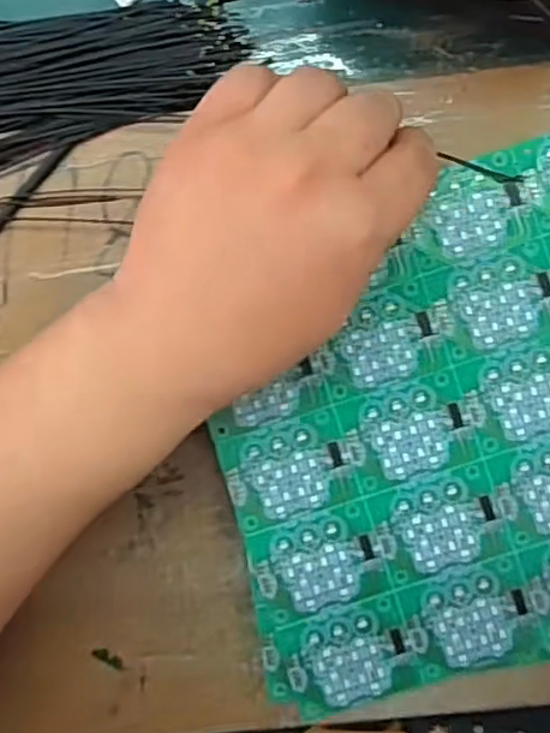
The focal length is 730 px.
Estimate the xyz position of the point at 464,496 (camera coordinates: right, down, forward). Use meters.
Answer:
(0.075, 0.049, 0.302)

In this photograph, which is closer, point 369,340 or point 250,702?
point 369,340

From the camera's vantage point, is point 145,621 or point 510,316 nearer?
point 510,316

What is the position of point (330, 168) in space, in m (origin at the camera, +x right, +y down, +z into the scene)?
(0.017, -0.061, 0.218)

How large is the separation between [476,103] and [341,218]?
12.1 centimetres

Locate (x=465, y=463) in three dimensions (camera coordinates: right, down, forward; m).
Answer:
(0.076, 0.036, 0.300)

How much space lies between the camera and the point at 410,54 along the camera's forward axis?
0.953 ft

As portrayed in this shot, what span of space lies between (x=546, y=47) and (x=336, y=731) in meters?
0.296

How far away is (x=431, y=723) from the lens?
0.331 m

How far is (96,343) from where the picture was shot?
0.238 meters

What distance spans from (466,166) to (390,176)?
7.1 cm

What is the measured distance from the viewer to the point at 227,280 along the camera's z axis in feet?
0.733

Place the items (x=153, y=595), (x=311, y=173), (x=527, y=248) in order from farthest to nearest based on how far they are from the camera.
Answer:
(x=153, y=595)
(x=527, y=248)
(x=311, y=173)

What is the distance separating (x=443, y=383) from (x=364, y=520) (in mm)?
63

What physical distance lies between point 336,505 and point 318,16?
204 mm

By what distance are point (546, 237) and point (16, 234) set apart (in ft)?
0.725

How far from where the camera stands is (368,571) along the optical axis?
0.308m

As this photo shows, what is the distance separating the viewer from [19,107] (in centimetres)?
29.8

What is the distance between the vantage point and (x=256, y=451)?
304 mm

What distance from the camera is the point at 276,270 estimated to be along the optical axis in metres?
0.218

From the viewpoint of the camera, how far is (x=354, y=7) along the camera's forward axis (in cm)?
29.1

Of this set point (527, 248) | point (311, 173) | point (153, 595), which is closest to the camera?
point (311, 173)
